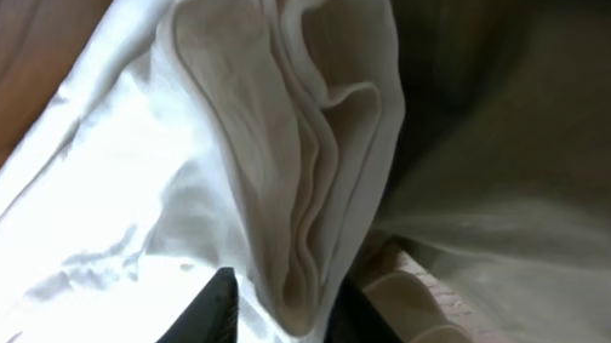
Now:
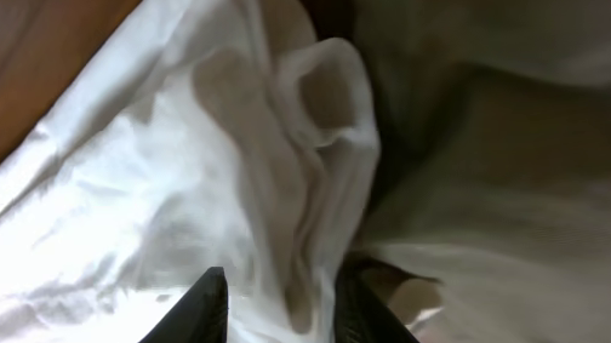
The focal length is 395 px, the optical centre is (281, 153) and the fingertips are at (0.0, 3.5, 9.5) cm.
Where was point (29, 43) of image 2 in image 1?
[49, 0]
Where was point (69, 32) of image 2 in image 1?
out of view
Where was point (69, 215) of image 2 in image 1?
[92, 181]
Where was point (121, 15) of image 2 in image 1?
out of view
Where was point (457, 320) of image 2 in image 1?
[506, 305]
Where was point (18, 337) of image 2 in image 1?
[57, 302]
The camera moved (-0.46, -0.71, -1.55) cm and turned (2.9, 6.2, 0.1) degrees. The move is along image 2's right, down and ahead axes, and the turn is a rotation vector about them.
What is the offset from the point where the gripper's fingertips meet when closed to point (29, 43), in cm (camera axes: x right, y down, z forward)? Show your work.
Same point in image 1: (49, 0)
Lens distortion: small
Corrected for the turn = (49, 0) rotated by (-2.9, -6.2, -0.1) degrees = (-8, 13)
Parallax in x = -8 - 29 = -37 px
Pixels from centre = -8 - 281 = -289 px
Depth = (focal length × move right - pixels from centre × move ahead) / parallax = (395 × (-0.46) - (-289) × (-1.55)) / (-37) = (-181.7 - 447.95) / (-37) = -629.65 / (-37) = 17.0 cm
Right of the camera ≈ -11.0 cm
Down from the camera ≈ -4.8 cm
From the fingertips = (right, down, depth) - fingertips = (-11.0, -4.8, 17.0) - (0.0, 3.5, 9.5) = (-11.0, -8.3, 7.5) cm
Between the fingers? no
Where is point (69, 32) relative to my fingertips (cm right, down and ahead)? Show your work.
Same point in image 1: out of view, so can't triangulate
Estimated depth ≈ 15.5 cm
Right of the camera = (x - centre x) × depth / focal length = (69 - 281) × 15.5 / 395 = -8.3 cm
Down from the camera = (y - centre y) × depth / focal length = (32 - 153) × 15.5 / 395 = -4.7 cm
From the fingertips = (right, down, depth) - fingertips = (-8.3, -4.7, 15.5) - (0.0, 3.5, 9.5) = (-8.3, -8.2, 6.0) cm
Between the fingers? no
